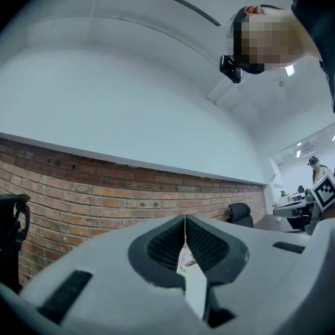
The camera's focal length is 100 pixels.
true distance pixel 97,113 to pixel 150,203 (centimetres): 66.0
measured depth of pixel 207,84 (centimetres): 139.3
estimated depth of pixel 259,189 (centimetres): 155.9
